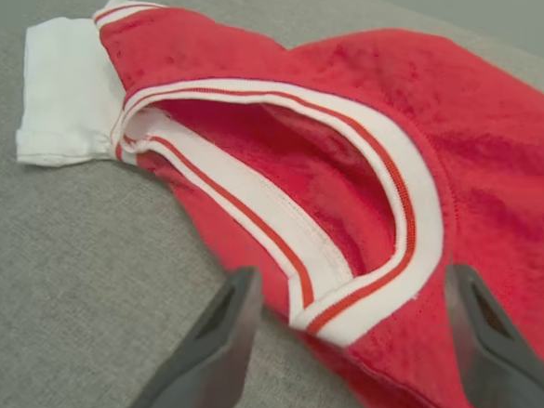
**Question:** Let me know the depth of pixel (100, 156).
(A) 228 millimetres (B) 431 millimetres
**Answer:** (A)

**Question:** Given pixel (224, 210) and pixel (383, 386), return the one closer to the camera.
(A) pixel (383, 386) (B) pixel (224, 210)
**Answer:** (A)

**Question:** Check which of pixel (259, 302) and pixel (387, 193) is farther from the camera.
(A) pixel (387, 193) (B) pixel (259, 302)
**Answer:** (A)

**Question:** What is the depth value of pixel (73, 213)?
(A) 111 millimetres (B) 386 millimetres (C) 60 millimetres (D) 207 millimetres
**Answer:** (D)

